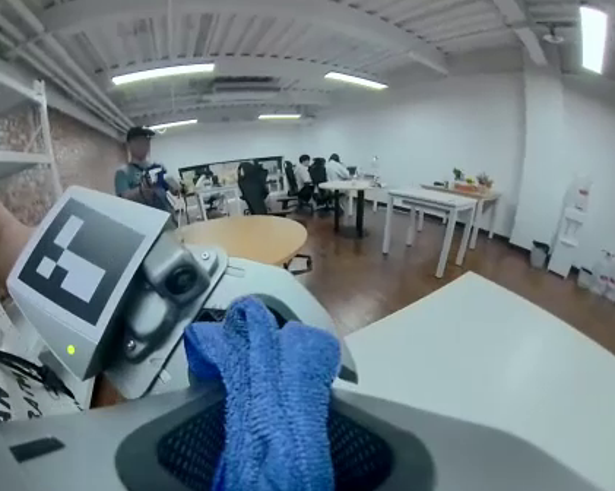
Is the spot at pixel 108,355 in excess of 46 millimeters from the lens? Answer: yes
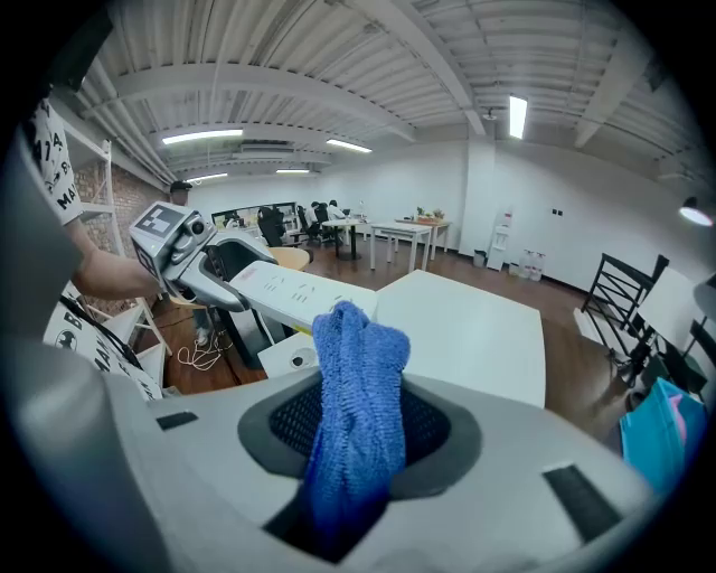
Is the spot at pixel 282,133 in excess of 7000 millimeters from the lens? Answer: no
